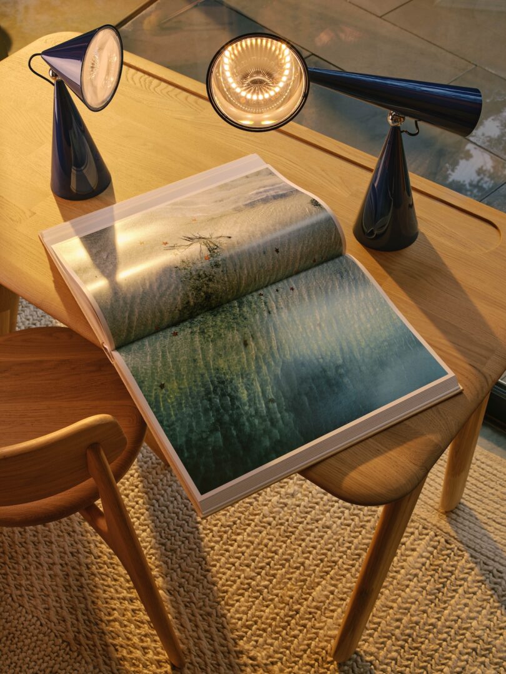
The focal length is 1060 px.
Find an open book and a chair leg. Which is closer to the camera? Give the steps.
Open book: at (243, 327), depth ≈ 153.2 cm
Chair leg: at (127, 549), depth ≈ 173.6 cm
Comparison: 153.2 < 173.6
Closer: open book
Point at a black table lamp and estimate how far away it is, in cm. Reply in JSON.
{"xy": [284, 90], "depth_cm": 157.9}
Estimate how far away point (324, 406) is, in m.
1.464
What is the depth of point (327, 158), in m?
1.819
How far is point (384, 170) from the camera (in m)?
1.598
